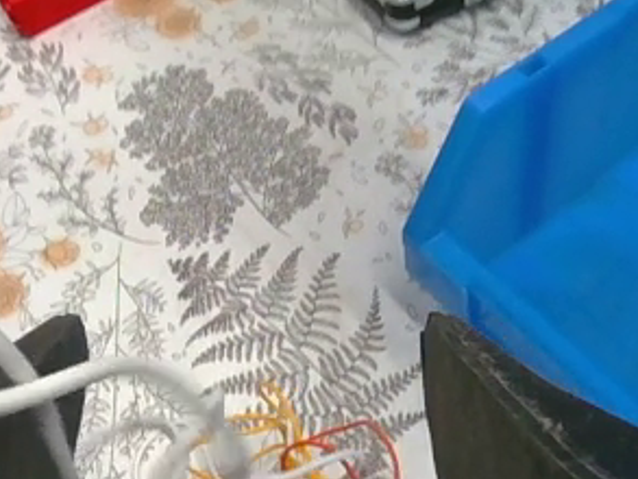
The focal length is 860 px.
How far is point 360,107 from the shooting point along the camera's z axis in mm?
496

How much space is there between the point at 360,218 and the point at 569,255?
0.105 metres

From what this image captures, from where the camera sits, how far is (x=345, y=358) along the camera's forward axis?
405mm

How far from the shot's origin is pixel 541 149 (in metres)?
0.378

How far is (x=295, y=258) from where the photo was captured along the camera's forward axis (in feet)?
1.445

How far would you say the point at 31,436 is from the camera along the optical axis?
115 mm

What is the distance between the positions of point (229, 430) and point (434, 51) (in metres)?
0.261

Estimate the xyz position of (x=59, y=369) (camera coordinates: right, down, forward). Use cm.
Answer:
(-4.0, 2.0, 13.0)

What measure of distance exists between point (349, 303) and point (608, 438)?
329 millimetres

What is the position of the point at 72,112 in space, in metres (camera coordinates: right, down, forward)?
(-0.154, -0.080, 0.526)

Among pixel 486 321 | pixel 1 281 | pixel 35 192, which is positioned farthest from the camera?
pixel 35 192

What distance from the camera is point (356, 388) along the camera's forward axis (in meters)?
0.395

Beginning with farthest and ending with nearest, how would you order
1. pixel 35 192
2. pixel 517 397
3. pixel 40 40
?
pixel 40 40 > pixel 35 192 > pixel 517 397

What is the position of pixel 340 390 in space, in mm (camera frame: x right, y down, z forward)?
(10, 69, 395)

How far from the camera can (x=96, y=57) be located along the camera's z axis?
55.3 cm

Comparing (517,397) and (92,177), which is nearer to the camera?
(517,397)

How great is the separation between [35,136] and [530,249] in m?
0.301

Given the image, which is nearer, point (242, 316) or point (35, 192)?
point (242, 316)

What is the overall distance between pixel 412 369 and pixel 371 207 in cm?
9.5

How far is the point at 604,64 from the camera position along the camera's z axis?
367 mm

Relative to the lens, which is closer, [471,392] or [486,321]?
[471,392]

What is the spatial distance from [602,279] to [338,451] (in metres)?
0.147

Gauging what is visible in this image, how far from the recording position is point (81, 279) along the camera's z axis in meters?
0.450
